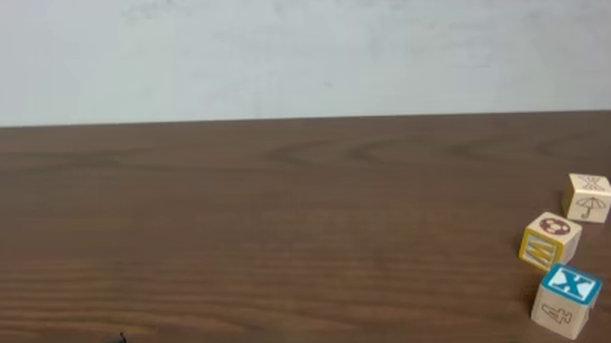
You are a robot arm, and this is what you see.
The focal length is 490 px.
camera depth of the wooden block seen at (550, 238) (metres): 0.345
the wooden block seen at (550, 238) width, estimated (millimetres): 34
